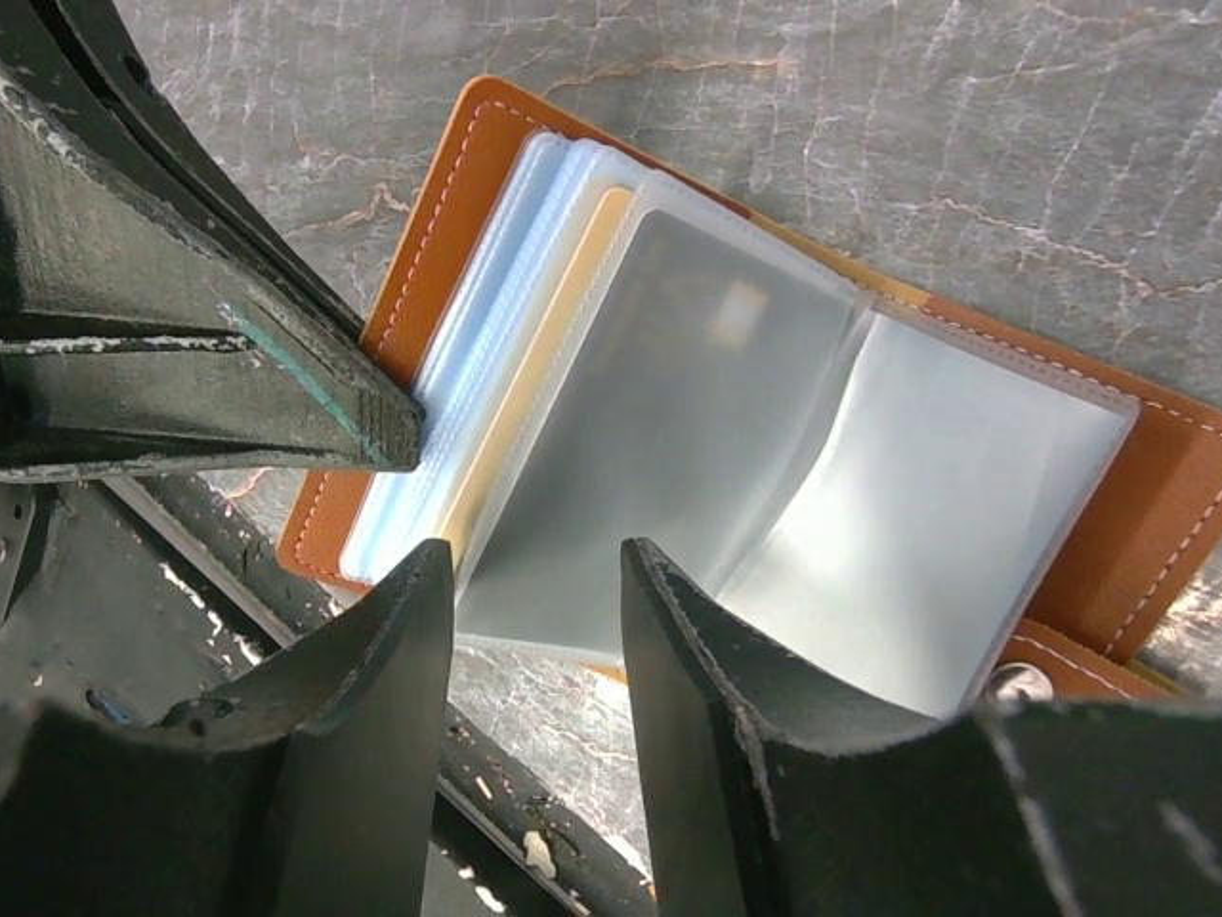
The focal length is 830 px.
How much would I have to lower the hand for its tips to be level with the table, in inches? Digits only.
1.8
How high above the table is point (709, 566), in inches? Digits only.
0.6
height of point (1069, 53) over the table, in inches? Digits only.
0.0
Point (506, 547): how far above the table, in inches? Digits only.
1.9
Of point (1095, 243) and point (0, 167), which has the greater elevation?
point (0, 167)
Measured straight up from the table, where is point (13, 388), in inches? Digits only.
3.9
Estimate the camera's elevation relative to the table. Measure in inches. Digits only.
6.8
